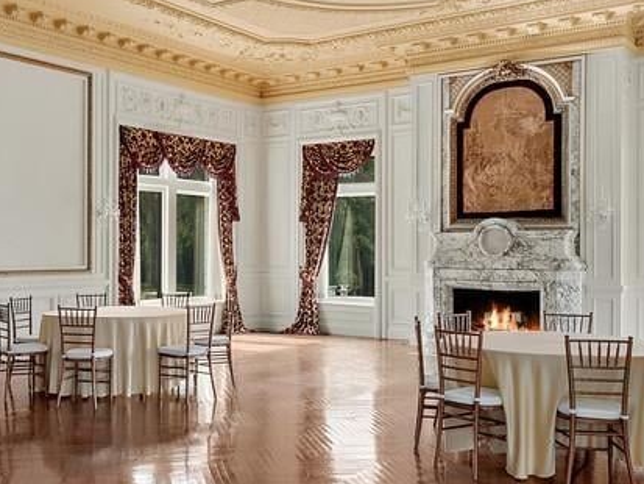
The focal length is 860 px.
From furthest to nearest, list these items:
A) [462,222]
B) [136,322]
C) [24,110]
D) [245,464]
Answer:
[462,222]
[24,110]
[136,322]
[245,464]

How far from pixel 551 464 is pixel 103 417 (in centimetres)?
316

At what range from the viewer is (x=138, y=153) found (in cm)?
1062

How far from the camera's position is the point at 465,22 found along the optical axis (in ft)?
33.2

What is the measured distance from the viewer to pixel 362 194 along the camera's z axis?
12386 millimetres

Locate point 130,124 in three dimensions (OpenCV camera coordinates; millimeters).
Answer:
(-2411, -1468, 10562)

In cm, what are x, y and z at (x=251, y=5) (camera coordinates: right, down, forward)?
(-78, -255, 925)

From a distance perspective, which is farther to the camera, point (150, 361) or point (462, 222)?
point (462, 222)

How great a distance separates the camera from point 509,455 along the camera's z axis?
494cm

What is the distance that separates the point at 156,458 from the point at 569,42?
24.3ft

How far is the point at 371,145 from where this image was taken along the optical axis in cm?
1212

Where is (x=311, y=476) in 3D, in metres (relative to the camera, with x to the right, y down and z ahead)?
(-0.07, 1.30, 4.77)

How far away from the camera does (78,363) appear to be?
685cm

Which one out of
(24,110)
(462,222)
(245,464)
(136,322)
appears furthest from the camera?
(462,222)

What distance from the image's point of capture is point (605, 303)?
1001 cm

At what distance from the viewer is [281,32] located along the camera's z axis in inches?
409

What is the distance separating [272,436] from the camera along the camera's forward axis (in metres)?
5.75

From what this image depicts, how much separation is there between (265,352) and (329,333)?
2200 millimetres

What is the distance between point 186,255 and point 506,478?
311 inches

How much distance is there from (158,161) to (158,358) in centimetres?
432

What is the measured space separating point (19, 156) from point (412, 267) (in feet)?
17.3

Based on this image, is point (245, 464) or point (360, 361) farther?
point (360, 361)

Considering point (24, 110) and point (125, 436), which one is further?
point (24, 110)
